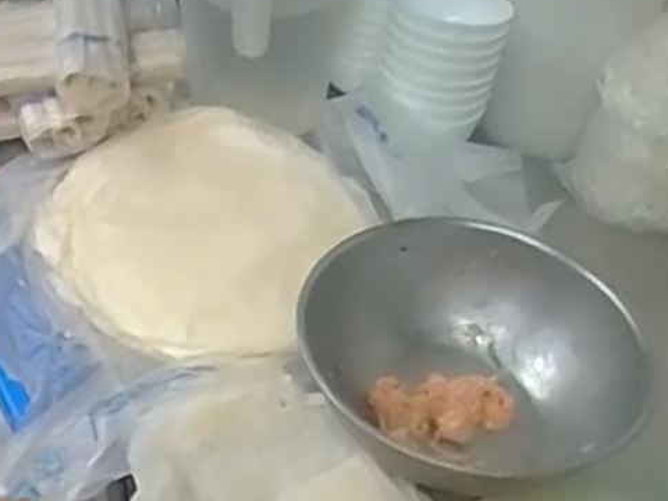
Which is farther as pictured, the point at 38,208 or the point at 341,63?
the point at 341,63

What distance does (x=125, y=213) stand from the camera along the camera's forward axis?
28.44 inches

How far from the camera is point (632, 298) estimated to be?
0.868 m

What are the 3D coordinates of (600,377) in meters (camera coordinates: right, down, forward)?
(0.178, 0.085, 0.616)

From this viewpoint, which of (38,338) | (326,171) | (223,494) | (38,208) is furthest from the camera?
(326,171)

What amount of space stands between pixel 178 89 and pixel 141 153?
0.290 feet

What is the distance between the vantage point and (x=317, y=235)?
27.91 inches

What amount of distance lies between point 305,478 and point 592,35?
1.655ft

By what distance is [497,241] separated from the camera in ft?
2.182

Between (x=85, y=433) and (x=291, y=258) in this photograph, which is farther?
(x=291, y=258)

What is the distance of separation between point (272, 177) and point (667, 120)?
328mm

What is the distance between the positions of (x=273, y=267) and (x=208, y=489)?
191 millimetres

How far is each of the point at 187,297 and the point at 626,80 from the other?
419mm

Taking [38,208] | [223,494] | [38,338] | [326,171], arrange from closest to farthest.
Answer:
[223,494]
[38,338]
[38,208]
[326,171]

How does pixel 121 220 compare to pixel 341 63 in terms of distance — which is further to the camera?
pixel 341 63

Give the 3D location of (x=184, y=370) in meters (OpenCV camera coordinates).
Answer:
(-0.105, 0.084, 0.616)

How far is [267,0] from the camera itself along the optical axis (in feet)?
2.270

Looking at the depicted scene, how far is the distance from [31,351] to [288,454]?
0.216m

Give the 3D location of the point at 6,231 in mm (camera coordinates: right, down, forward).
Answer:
(-271, -15, 710)

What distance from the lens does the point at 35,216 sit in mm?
711

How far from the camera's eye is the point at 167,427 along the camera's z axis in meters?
0.577

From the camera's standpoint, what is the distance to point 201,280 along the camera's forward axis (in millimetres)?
670

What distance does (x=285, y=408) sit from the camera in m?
0.615
